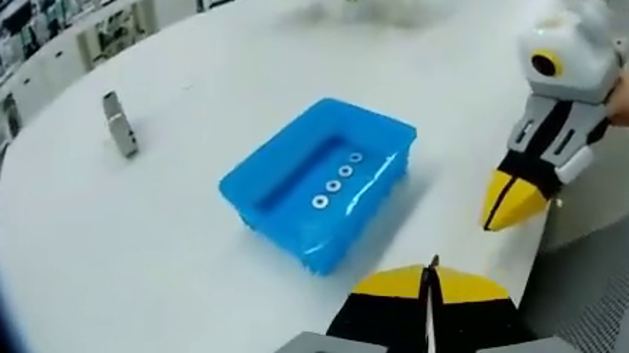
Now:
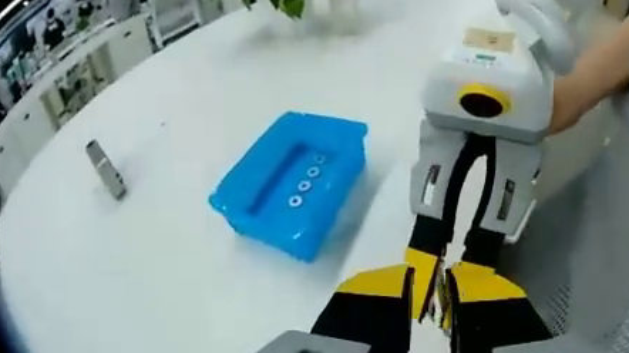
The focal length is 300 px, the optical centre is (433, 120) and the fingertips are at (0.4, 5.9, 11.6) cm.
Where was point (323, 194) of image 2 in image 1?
[353, 198]
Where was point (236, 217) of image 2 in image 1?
[248, 209]
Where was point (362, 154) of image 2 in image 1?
[404, 160]
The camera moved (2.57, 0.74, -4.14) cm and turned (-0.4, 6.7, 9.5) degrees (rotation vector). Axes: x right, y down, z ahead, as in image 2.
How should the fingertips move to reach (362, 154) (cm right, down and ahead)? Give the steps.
In image 1: (404, 160)
Lens distortion: too large to triangulate
Depth by eye ≈ 34.6 cm
Right of the camera ≈ -8.4 cm
Down from the camera ≈ 4.0 cm
From the fingertips = (right, down, depth) - fingertips = (-8.4, 4.0, 34.6) - (0.4, 5.9, 11.6) = (-8.8, -1.9, 23.0) cm
Would the fingertips close on that exact spot? no
